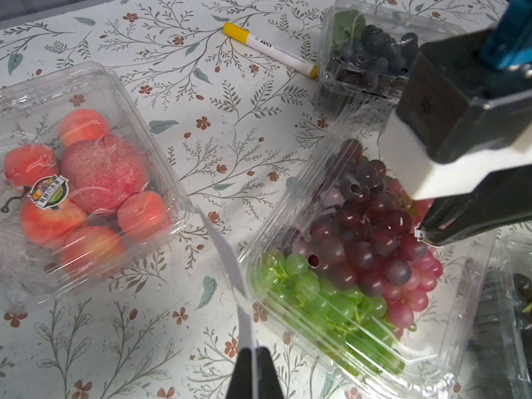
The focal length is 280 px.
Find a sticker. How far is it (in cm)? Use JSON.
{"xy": [51, 188], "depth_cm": 19.8}
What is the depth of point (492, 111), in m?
0.08
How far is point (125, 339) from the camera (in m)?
0.23
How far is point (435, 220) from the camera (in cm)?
18.6
